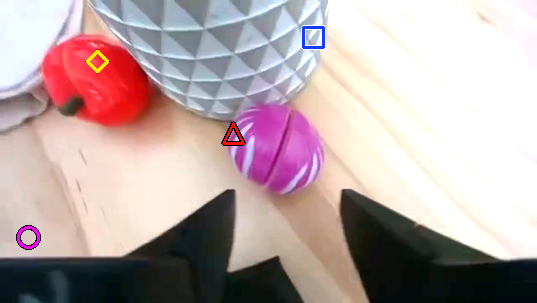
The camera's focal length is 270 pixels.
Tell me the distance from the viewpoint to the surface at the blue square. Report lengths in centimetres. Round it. 16
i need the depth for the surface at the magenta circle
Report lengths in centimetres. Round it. 17
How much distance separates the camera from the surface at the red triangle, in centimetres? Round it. 15
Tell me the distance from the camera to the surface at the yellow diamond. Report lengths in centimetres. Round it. 16
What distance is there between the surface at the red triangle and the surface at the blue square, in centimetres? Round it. 7
